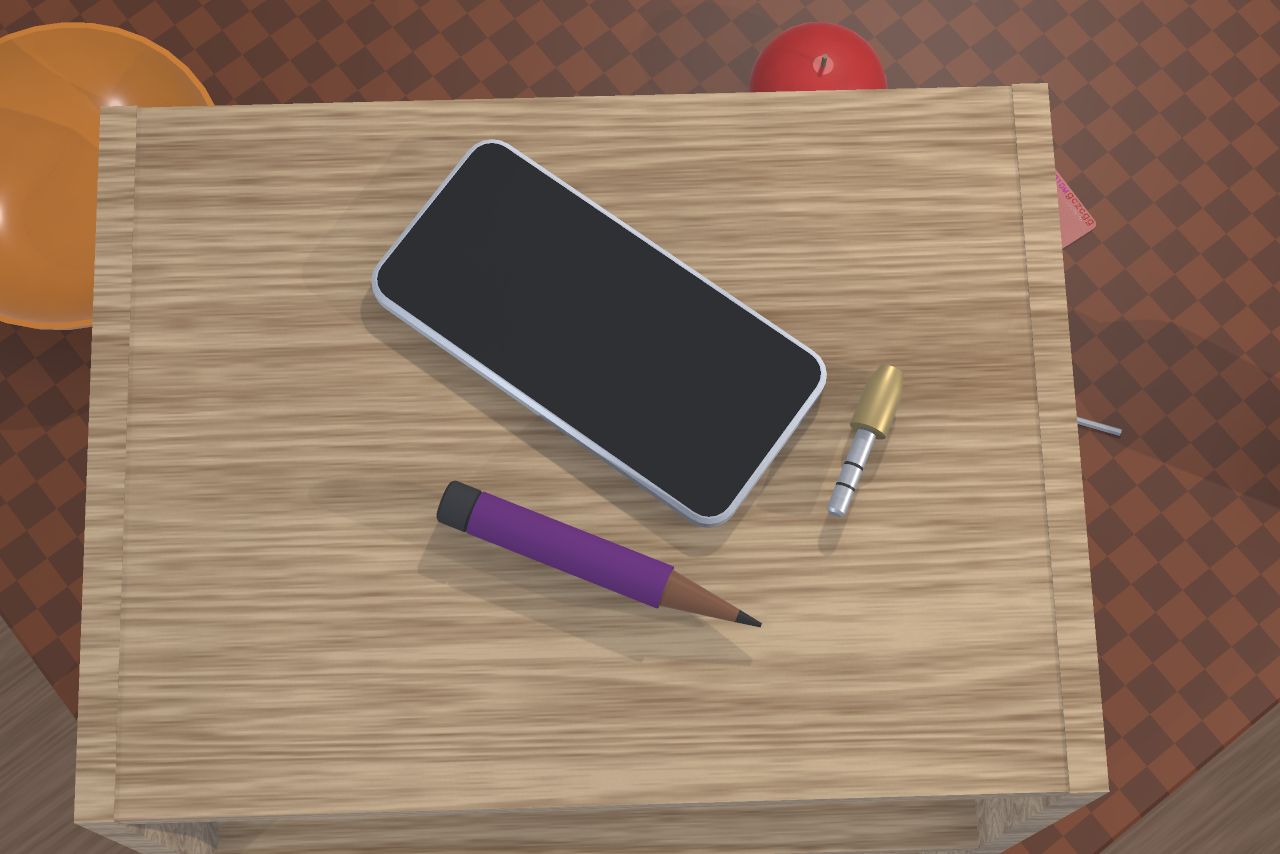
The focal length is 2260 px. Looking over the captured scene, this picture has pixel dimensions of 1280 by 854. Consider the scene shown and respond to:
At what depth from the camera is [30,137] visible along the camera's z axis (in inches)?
46.04

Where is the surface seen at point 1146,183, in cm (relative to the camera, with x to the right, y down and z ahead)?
(26.4, -12.7, 117.8)

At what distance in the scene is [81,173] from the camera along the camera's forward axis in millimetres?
1170

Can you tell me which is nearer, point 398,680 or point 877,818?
point 398,680

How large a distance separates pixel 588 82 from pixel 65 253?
285mm

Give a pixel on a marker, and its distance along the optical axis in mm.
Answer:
(579, 553), 711 mm

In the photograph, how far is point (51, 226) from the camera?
1.162m

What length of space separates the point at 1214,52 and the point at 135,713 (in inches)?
28.85

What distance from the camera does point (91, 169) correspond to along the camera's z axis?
117.1 cm

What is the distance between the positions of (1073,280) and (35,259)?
0.533 meters

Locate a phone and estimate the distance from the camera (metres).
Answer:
(600, 332), 0.738 metres

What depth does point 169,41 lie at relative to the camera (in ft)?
3.921

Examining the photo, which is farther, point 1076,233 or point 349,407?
point 1076,233

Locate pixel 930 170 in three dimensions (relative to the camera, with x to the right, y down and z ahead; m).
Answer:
(0.098, -0.087, 0.763)

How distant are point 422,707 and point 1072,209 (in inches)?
22.92

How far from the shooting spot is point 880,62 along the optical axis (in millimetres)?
1145

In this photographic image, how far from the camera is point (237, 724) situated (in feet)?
2.329

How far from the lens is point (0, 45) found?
1.135 metres
